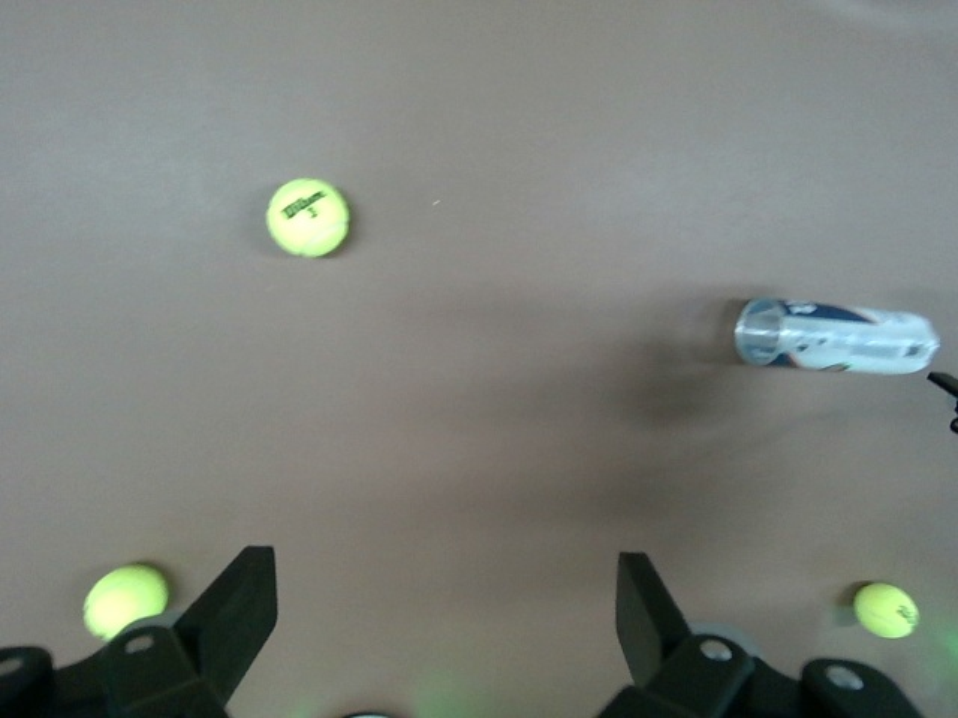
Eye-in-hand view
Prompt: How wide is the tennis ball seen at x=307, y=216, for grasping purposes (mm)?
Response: approx. 69 millimeters

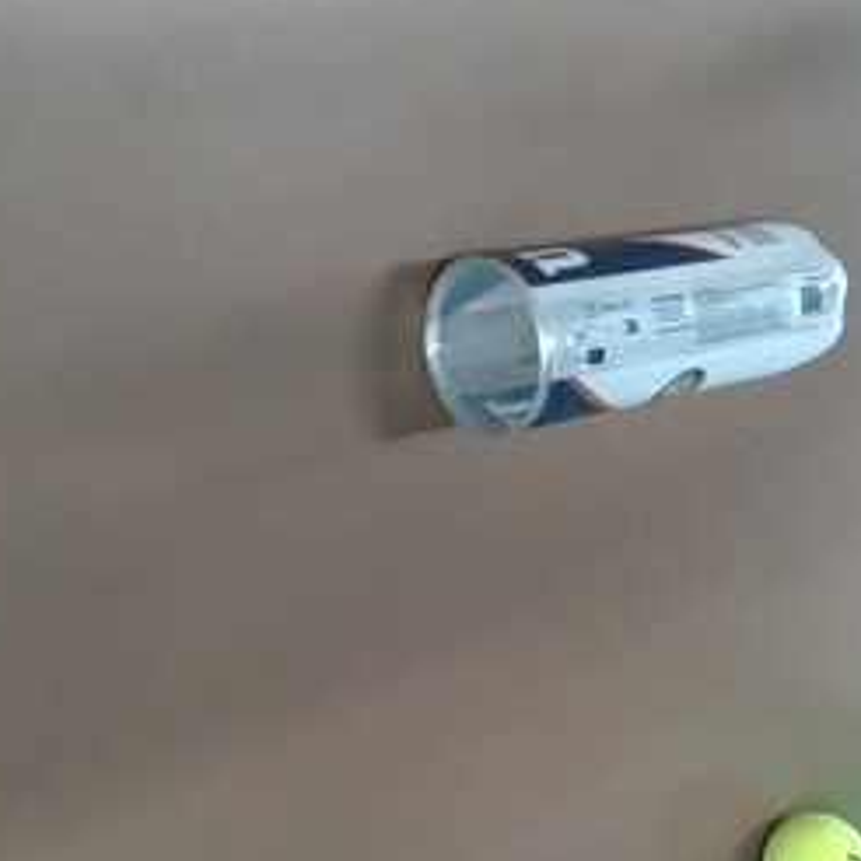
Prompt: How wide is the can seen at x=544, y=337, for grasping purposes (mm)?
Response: approx. 72 millimeters

